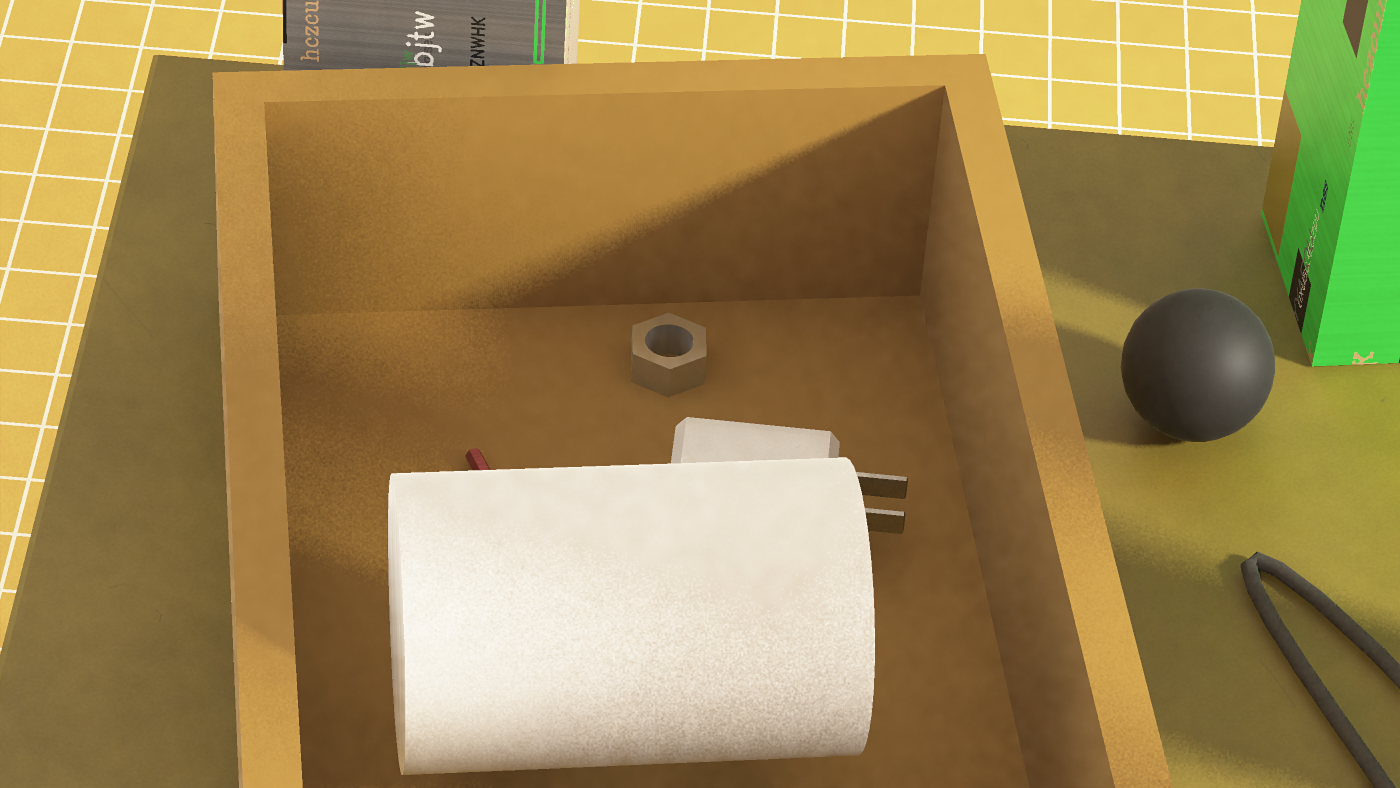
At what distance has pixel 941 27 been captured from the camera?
2.685 metres

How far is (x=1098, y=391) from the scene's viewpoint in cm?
113.7

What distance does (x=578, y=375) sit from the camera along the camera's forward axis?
1.126 meters

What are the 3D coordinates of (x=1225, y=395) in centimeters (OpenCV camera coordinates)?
(13.4, 0.0, 109.9)

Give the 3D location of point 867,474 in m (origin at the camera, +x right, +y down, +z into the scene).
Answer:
(0.042, 0.020, 1.079)

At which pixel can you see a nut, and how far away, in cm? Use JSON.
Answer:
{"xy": [669, 341], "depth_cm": 113.1}

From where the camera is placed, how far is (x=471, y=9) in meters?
1.097

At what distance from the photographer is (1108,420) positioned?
1129mm

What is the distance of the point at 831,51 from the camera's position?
266.1cm

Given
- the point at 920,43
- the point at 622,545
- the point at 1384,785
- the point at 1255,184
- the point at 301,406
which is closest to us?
the point at 622,545

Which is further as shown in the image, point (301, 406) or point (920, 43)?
point (920, 43)

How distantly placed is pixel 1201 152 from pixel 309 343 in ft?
0.866

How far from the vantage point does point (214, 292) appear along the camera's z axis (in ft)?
3.762

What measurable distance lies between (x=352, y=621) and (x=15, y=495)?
130.8 cm

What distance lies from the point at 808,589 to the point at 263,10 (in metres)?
1.763

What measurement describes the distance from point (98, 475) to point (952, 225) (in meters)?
0.227

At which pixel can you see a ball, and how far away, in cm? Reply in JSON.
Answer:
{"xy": [1198, 365], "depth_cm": 109.7}

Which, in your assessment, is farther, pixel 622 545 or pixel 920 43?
pixel 920 43

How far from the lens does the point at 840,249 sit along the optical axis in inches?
44.99
